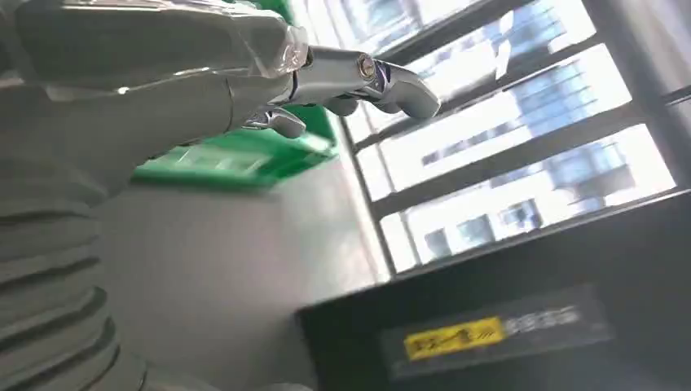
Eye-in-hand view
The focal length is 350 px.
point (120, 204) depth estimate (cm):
26.0
